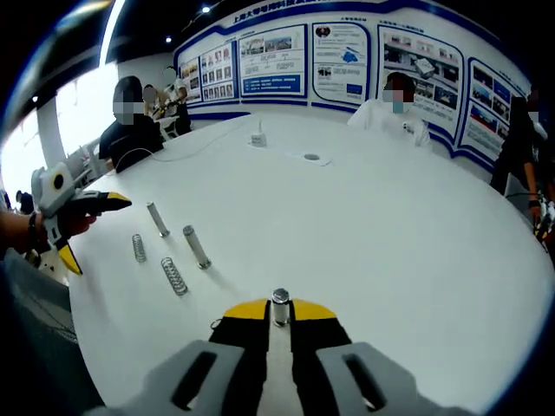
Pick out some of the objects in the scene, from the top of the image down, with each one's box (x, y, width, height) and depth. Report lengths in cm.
1. metal spring: [132, 234, 15, 29], 20.0 cm
2. metal spring: [160, 257, 28, 39], 18.2 cm

